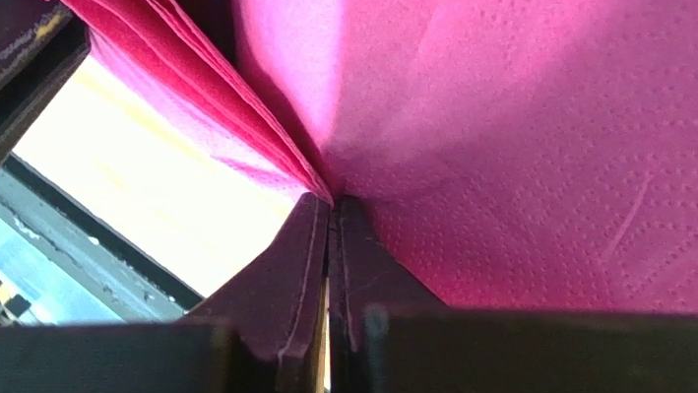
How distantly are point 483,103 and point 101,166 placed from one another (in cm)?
19.7

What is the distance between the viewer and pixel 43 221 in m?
0.396

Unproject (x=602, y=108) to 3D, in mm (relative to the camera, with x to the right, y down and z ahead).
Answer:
(34, -12, 86)

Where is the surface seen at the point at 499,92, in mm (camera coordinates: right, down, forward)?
(22, -16, 94)

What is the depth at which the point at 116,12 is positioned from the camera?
12.3 cm

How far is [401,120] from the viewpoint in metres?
0.112

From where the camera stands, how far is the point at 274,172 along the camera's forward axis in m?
0.147

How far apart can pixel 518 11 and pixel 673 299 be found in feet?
0.178

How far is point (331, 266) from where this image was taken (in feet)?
0.340

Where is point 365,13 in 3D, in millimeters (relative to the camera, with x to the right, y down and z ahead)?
(3, -29, 99)

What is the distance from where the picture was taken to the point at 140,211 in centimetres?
26.2

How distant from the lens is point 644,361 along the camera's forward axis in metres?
0.034

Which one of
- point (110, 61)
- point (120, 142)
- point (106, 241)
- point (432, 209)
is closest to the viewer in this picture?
point (432, 209)

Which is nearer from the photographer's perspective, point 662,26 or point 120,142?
point 662,26

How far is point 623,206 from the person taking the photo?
0.316 ft

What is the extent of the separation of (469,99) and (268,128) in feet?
0.154

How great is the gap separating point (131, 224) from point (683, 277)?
0.783 ft

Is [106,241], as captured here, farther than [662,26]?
Yes

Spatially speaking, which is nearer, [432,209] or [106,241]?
[432,209]

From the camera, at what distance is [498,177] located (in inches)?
4.28

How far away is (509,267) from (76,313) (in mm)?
547

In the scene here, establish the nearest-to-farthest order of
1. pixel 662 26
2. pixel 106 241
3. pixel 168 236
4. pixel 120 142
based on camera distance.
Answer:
pixel 662 26
pixel 120 142
pixel 168 236
pixel 106 241

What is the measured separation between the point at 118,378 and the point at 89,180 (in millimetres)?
269
